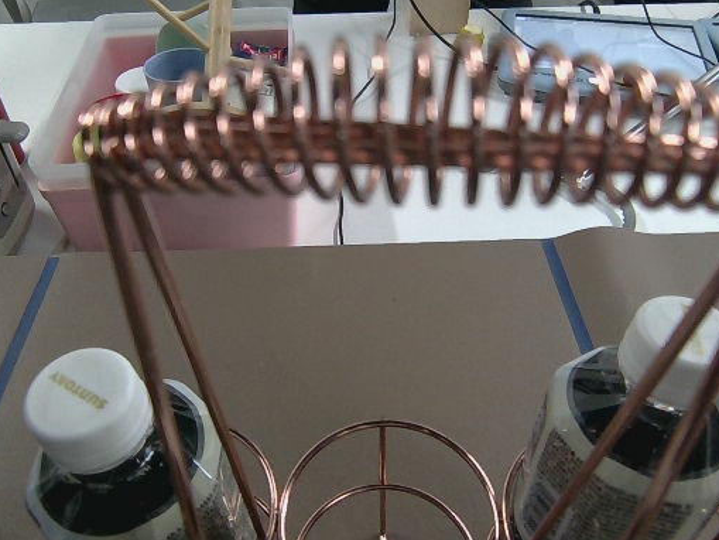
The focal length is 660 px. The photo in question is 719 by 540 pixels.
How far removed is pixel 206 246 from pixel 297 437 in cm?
29.8

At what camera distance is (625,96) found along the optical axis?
87 millimetres

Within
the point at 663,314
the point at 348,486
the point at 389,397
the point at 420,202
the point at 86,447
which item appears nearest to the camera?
the point at 86,447

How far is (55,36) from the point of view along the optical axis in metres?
1.049

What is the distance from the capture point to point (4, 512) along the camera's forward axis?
378 mm

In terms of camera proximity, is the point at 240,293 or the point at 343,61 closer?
the point at 343,61

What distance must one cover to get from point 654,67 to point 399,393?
69.1 cm

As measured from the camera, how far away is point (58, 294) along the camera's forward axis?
502 mm

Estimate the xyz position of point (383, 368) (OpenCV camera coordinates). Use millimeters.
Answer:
(16, 67, 449)

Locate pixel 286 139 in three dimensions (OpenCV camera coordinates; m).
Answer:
(-0.010, -0.018, 0.088)

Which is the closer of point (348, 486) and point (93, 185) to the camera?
point (93, 185)

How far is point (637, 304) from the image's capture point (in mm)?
488

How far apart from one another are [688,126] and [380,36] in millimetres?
986

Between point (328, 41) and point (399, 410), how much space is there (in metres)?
0.751

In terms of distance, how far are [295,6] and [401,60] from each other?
0.471m

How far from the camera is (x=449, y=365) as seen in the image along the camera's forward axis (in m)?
0.450

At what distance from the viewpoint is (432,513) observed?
37.4 cm

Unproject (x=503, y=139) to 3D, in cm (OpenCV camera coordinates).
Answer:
(1.9, -1.7, 8.7)

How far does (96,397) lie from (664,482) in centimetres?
13.9

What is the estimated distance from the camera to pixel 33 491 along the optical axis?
0.198m

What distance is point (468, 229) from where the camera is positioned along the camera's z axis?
27.80 inches

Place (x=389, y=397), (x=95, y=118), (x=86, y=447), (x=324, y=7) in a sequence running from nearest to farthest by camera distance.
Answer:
(x=95, y=118) → (x=86, y=447) → (x=389, y=397) → (x=324, y=7)
